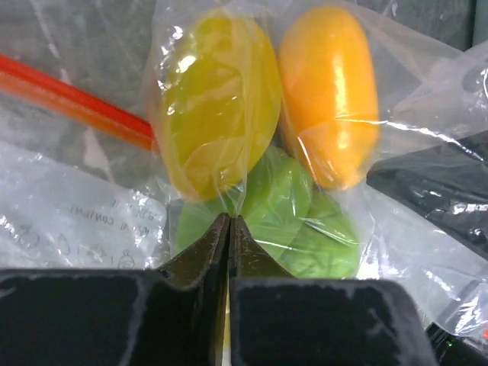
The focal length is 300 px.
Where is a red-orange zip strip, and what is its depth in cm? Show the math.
Location: (20, 80)
Endpoints: (68, 116), (80, 90)
Apparent size = √((80 - 68)² + (116 - 90)²) = 29 px
Physical size ≈ 1.4 cm
Distance = focal length × physical size / apparent size = 300 × 1.4 / 29 = 14.5 cm
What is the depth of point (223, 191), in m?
0.163
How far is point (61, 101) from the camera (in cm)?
14.3
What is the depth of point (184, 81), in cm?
15.1
